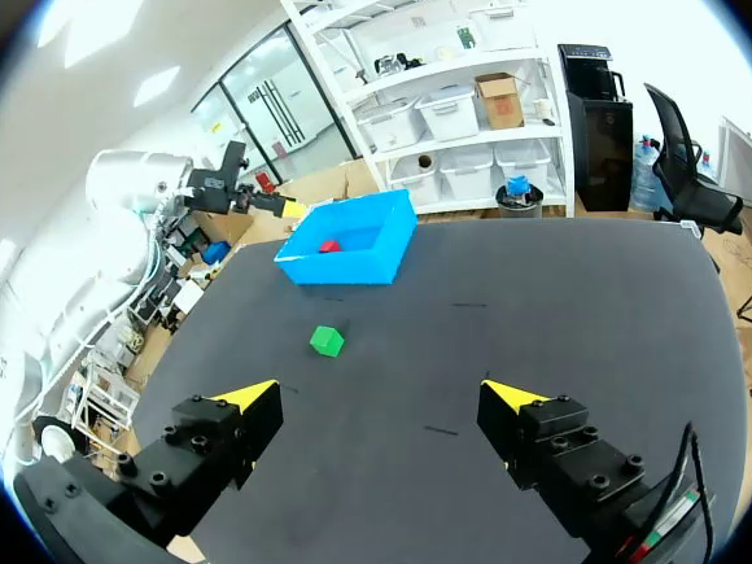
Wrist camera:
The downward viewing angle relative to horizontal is 39°.
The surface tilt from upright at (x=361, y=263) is 1°.
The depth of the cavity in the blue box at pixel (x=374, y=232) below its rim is 69 millimetres.
